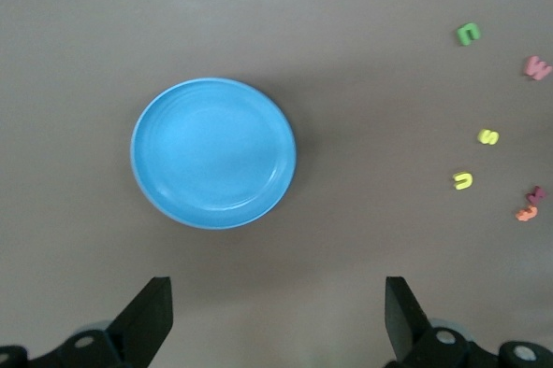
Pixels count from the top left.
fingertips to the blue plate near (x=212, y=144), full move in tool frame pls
4.1in left, 1.6in up and 11.7in forward.
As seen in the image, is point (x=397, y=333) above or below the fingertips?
Below.
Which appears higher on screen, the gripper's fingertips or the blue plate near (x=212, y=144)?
The blue plate near (x=212, y=144).
